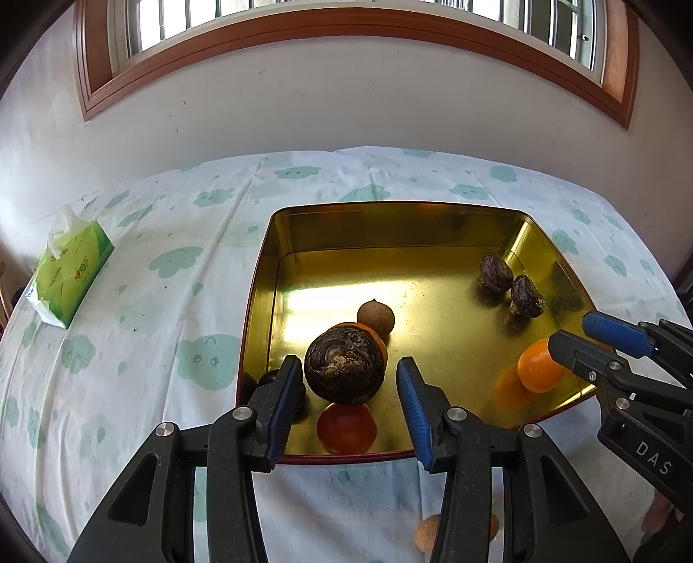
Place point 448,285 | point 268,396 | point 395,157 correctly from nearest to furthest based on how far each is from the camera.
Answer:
point 268,396 < point 448,285 < point 395,157

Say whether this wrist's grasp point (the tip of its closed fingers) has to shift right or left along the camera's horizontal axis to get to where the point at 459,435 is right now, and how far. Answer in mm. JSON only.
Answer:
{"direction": "right", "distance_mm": 33}

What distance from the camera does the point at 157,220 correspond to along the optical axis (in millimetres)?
293

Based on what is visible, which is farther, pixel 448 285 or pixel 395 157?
pixel 395 157

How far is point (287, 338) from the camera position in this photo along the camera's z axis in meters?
0.183

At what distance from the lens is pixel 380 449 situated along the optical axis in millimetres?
135

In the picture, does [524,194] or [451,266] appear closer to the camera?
[451,266]

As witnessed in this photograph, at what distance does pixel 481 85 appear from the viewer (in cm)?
38.1

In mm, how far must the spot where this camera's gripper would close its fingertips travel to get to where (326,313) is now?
70

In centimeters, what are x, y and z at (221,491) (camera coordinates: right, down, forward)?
(-2.9, 4.6, 4.4)

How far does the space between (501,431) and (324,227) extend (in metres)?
0.192

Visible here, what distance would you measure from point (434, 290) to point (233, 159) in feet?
1.315

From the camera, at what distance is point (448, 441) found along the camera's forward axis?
0.067 metres

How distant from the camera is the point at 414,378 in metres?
0.097

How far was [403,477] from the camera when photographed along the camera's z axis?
12.2 cm

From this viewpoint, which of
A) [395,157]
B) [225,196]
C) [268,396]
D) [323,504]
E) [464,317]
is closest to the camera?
[268,396]

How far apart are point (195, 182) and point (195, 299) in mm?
263

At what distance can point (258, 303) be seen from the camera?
15.5 cm

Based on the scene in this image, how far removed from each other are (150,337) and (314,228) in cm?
17.1

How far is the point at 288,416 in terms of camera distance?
0.086m

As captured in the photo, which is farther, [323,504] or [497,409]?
[497,409]

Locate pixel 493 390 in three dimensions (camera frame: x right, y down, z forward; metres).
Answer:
(0.100, 0.067, 0.154)

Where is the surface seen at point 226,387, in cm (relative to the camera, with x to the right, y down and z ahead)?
(-8.2, 6.3, 15.7)

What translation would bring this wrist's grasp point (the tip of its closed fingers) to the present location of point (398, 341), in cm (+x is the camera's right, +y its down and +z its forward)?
(3.5, -0.1, 5.1)

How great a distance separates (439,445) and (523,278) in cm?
17.1

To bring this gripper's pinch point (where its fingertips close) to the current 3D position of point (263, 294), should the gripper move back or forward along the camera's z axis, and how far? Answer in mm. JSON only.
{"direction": "forward", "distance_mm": 38}

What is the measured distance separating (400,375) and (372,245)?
0.495ft
